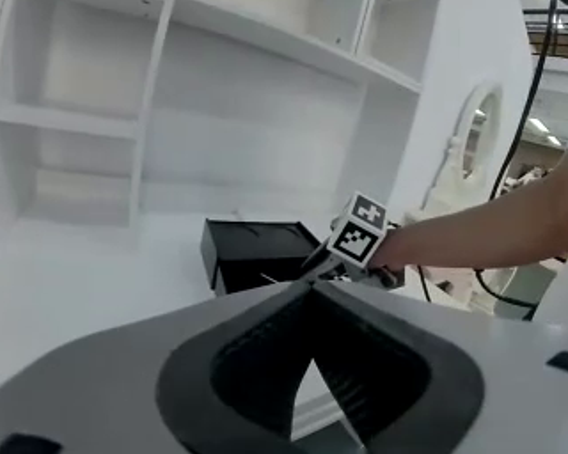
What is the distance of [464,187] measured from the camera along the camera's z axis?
1382mm

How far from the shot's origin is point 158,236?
24.64 inches

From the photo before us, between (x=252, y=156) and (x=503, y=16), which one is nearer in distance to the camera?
(x=252, y=156)

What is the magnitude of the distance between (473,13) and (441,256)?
139.0cm

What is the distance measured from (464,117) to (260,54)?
1154 mm

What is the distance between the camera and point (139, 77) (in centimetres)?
54.1

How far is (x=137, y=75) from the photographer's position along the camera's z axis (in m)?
0.537

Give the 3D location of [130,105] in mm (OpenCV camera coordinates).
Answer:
(-385, -275, 570)

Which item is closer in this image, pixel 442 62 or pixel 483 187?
pixel 442 62

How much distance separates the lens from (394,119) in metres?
0.755

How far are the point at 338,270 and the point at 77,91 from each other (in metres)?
0.689

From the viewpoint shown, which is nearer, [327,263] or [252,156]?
[327,263]

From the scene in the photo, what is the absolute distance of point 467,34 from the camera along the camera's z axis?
89.2 centimetres

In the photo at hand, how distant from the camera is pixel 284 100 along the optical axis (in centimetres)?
73.8

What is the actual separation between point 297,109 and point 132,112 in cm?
47.2

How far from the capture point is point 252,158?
795mm

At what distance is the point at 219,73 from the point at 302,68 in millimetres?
257

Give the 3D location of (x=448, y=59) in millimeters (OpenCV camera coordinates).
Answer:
(750, -728, 912)

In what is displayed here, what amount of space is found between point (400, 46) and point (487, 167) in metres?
1.309

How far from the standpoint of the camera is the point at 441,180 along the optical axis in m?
1.286

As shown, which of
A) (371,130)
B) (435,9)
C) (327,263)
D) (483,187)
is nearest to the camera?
(327,263)

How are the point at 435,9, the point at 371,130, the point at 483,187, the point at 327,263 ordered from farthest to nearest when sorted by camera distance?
the point at 483,187
the point at 371,130
the point at 435,9
the point at 327,263

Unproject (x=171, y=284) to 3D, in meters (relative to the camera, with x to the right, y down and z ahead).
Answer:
(-0.210, 0.114, 0.508)
